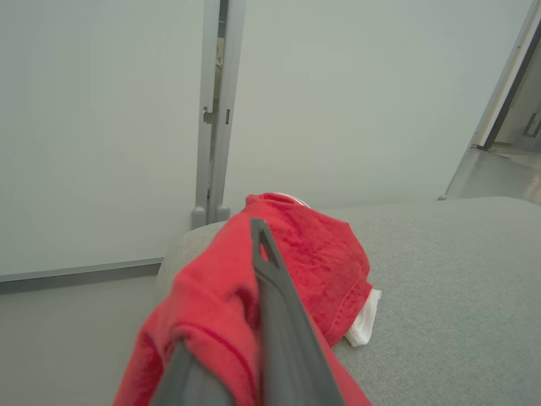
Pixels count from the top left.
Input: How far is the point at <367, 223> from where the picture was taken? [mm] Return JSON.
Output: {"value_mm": 490}
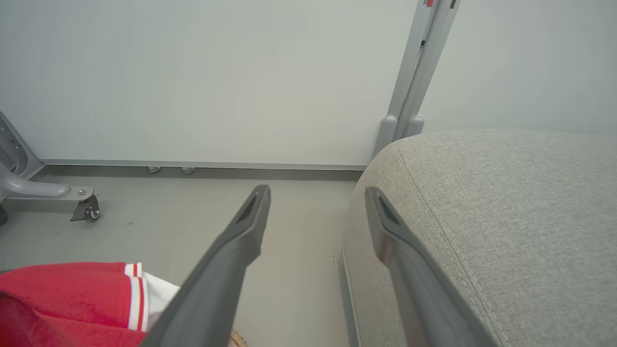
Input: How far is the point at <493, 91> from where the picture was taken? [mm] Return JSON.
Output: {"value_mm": 498}
